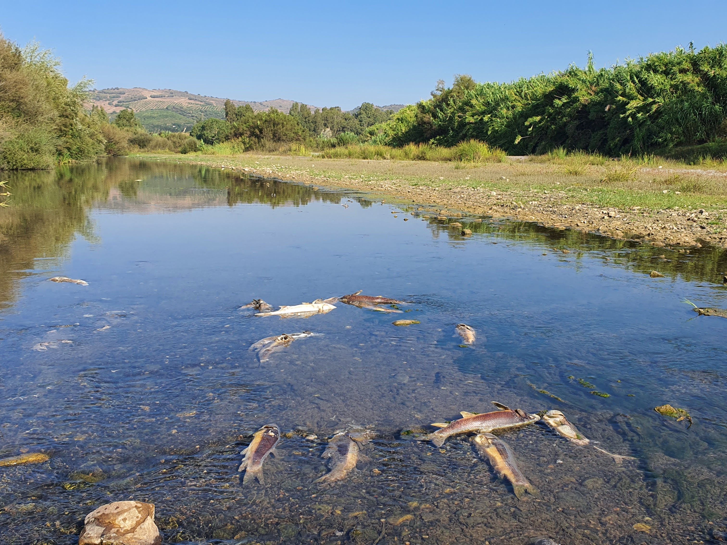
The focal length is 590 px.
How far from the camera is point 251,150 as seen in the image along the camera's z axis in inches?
2406

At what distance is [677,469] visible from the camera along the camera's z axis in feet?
8.92

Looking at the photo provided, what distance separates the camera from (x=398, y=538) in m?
2.23

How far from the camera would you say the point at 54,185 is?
67.3 feet

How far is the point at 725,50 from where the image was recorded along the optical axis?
80.3 ft

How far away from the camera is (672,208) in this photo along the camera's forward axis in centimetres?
1099

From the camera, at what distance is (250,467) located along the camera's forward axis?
8.69 feet

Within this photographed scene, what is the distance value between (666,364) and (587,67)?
3313 centimetres

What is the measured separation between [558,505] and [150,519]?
1629 millimetres

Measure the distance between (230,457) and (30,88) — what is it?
1175 inches

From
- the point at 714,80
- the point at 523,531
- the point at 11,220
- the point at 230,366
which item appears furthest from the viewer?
the point at 714,80

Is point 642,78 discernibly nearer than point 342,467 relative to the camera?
No

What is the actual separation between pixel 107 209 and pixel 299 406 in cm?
1186

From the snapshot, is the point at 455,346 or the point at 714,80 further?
the point at 714,80

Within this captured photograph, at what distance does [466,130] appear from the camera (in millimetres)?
39340

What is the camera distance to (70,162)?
39.7m

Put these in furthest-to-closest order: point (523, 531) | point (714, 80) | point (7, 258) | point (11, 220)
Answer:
point (714, 80) → point (11, 220) → point (7, 258) → point (523, 531)

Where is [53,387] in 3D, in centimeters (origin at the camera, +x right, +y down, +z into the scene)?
(-184, 68, 350)

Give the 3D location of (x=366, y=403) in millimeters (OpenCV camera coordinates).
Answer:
(18, 755, 3377)

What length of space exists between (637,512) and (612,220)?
8842 millimetres

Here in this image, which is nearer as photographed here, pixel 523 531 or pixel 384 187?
pixel 523 531

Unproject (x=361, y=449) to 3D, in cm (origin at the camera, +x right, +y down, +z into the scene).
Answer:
(-1, 87, 287)

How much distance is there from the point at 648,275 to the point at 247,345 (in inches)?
184
